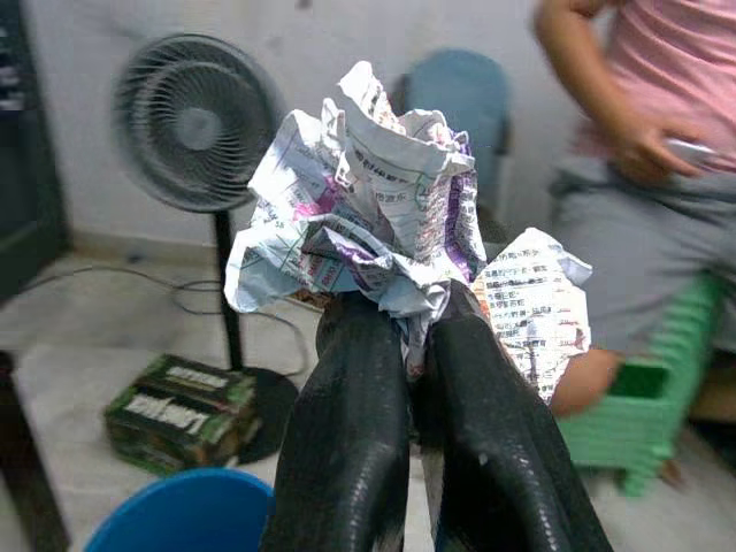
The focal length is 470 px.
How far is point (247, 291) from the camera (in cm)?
8.2
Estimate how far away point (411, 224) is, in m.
0.078
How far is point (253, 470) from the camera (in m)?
0.967
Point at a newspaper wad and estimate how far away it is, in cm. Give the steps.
Position in the image: (527, 292)
Opposite edges: (494, 260), (585, 351)
Apparent size = √((585 - 494)² + (351 - 260)²) = 129 px
Real size ≈ 2.9 cm
Depth = focal length × real size / apparent size = 470 × 2.9 / 129 = 10.6 cm
